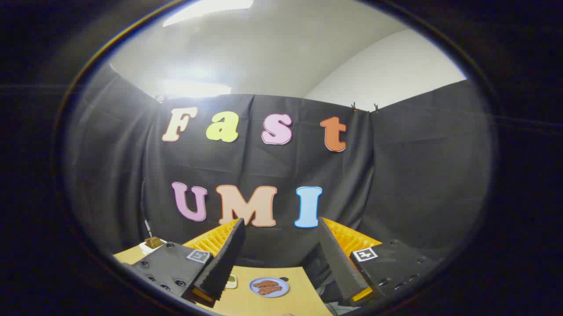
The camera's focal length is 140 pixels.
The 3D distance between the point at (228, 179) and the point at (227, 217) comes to 10.5 inches.
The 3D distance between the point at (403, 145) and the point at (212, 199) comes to 46.6 inches.
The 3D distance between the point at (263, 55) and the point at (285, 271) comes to 102.5 inches.
